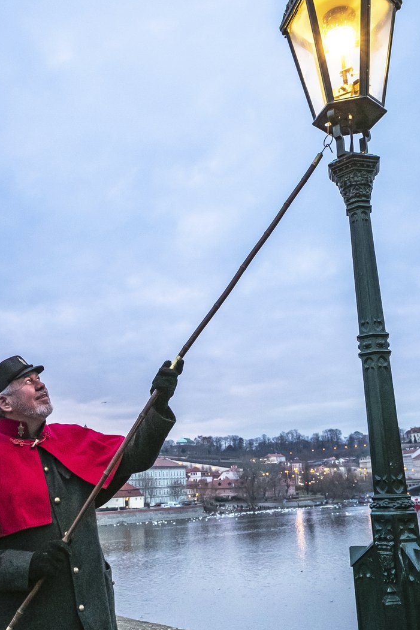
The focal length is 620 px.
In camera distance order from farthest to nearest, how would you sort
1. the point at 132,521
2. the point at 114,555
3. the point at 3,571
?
the point at 132,521, the point at 114,555, the point at 3,571

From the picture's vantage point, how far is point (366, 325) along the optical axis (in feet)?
7.51

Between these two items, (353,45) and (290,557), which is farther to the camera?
(290,557)

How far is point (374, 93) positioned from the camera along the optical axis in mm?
2517

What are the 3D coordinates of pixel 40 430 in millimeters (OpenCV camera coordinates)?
(-675, 458, 2456)

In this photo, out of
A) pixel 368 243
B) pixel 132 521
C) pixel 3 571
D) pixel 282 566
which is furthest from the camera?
pixel 132 521

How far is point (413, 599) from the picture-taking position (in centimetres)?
198

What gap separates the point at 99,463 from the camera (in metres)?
2.37

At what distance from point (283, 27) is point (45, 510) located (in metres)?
2.24

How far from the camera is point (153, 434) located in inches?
91.8

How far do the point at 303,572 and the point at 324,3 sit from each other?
90.1 ft

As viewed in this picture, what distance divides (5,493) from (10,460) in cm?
13

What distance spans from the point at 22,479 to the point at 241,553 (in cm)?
3577

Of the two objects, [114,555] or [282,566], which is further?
[114,555]

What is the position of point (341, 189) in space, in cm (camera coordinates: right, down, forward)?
(53, -50, 250)

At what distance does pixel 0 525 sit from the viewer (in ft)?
6.95

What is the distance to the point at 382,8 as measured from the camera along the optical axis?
2540 millimetres

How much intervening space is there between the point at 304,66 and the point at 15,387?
1.80 meters

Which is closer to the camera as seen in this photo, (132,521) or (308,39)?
(308,39)

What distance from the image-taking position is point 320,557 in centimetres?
3132

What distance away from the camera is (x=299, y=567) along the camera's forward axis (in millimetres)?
28382

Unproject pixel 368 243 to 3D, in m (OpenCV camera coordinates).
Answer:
(0.60, -0.27, 2.38)

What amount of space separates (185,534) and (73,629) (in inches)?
2117
